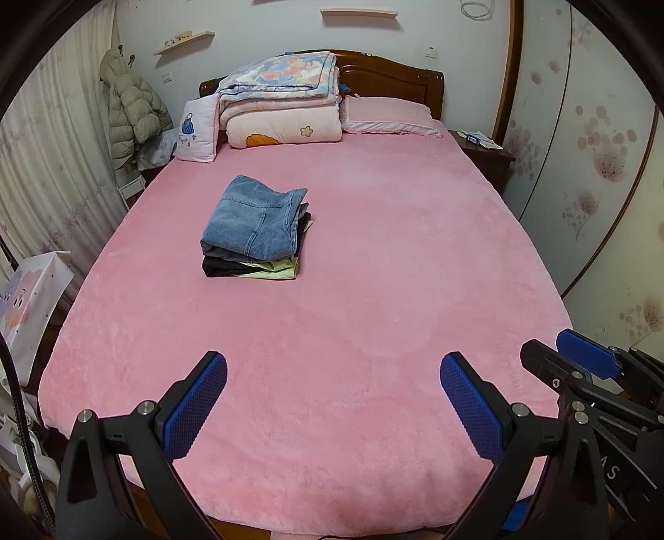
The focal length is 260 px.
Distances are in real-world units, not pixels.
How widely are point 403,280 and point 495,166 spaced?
169.1cm

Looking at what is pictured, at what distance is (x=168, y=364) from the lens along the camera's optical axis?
52.4cm

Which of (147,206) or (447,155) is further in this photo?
(447,155)

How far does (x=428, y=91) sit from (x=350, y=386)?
1999mm

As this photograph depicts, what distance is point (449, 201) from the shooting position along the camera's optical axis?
3.033ft

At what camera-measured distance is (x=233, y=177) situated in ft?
3.490

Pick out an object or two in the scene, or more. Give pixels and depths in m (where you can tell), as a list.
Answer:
- curtain [46, 166]
- puffy jacket [133, 113]
- pink bed [373, 291]: 0.653 m
- black garment [221, 266]: 0.677 m
- pink pillow [387, 114]: 1.376 m
- wooden headboard [394, 77]: 1.369 m

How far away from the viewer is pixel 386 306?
621mm

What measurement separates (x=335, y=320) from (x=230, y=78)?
1.540m

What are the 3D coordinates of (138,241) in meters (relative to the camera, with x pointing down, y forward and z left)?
(-0.162, 0.818, 0.783)

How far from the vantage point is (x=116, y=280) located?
0.699 meters

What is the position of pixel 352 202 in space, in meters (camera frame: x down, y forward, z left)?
(-0.292, 0.905, -0.078)

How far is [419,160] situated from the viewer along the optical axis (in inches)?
45.11

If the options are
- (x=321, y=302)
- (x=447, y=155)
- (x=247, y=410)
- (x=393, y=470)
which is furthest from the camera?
(x=447, y=155)

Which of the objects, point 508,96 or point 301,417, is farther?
point 508,96

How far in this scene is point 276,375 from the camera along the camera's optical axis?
513 mm

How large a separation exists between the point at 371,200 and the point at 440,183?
14.78 inches

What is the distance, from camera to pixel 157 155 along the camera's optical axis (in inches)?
57.04
